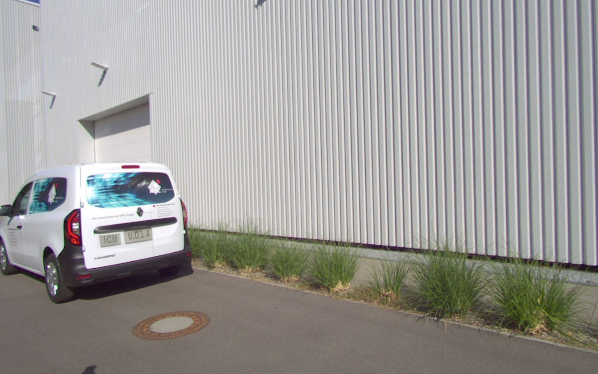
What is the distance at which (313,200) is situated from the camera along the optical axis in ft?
26.9

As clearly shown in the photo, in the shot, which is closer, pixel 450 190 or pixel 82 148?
pixel 450 190

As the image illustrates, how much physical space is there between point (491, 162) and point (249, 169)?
17.8 feet

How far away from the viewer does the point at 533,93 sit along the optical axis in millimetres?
5563

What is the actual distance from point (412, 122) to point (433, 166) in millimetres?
820

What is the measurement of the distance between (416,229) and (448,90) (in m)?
2.29

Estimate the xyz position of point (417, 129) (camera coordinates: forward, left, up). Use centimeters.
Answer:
(670, -202, 95)

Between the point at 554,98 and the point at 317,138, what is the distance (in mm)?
4076

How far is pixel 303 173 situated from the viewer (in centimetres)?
837

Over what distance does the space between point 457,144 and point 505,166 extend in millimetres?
759

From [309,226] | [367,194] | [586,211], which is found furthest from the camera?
[309,226]

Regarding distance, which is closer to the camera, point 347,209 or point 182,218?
point 182,218

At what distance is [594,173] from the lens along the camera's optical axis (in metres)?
5.18

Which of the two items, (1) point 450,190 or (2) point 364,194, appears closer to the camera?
(1) point 450,190

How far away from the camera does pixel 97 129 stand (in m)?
17.0

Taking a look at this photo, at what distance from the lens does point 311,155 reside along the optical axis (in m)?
8.22

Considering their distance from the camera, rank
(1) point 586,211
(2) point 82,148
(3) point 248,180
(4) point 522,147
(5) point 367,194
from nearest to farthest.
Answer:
(1) point 586,211 < (4) point 522,147 < (5) point 367,194 < (3) point 248,180 < (2) point 82,148

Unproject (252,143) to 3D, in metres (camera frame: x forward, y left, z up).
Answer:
(9.37, 1.13, 1.03)

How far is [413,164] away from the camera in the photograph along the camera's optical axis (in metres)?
6.77

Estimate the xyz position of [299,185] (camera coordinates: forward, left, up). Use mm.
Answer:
(8434, 2, 45)

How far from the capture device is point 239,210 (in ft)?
31.9

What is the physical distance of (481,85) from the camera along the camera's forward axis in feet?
19.7

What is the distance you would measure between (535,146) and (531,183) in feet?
1.68
